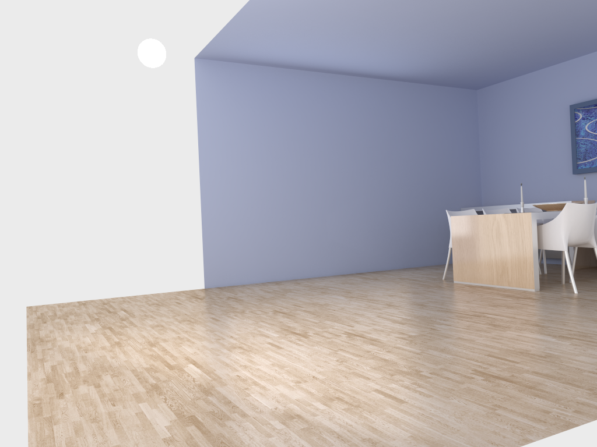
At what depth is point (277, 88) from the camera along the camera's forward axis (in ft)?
21.4

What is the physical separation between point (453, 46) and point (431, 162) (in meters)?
2.03

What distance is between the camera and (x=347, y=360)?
2635 millimetres

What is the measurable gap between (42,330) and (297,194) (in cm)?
358

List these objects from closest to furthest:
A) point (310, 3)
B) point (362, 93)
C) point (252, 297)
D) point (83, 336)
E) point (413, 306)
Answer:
point (83, 336) < point (413, 306) < point (310, 3) < point (252, 297) < point (362, 93)

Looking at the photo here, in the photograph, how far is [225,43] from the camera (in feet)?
18.4

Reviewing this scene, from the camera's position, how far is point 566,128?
22.5 ft

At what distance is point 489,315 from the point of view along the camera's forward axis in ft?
12.0

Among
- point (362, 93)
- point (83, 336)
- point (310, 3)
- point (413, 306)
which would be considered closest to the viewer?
point (83, 336)

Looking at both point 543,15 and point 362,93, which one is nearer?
point 543,15

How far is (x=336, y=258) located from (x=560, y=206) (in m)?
2.76

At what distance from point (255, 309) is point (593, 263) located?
4621 mm

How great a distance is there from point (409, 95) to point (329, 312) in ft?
14.9

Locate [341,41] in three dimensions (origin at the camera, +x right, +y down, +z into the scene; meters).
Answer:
(0.47, -2.01, 5.68)

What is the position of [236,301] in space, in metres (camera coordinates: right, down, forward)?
(-0.58, 0.74, 4.87)

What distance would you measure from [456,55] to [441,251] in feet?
9.38

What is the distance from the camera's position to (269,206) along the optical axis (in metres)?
6.44

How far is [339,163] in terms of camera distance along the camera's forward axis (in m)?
6.93

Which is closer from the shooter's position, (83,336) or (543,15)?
(83,336)

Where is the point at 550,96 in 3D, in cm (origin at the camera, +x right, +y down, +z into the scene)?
(343, -174, 705)

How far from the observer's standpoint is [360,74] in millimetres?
7022

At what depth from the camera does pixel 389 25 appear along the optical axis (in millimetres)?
5279

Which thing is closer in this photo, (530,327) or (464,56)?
(530,327)
